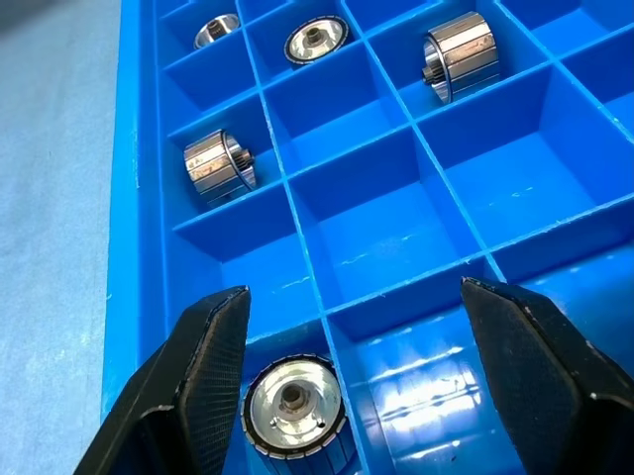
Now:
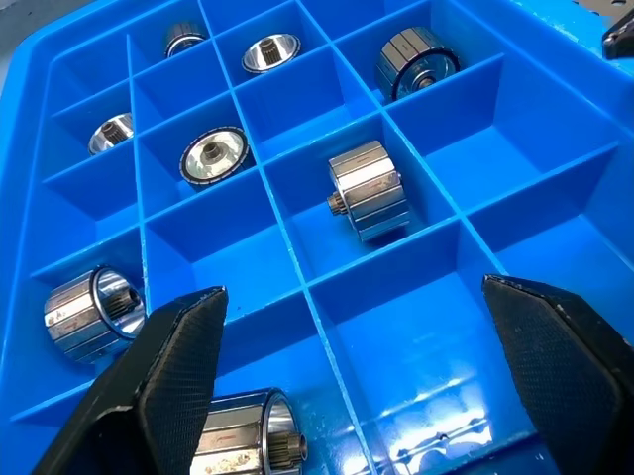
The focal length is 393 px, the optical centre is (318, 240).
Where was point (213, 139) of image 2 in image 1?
[314, 26]
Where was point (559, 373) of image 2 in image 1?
on the gripper
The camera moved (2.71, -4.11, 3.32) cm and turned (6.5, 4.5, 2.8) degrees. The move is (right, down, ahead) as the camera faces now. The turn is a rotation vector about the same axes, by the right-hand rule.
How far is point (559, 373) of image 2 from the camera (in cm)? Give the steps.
Same point in image 1: it moves with the camera, so can't triangulate
Estimated depth ~ 7.3 cm
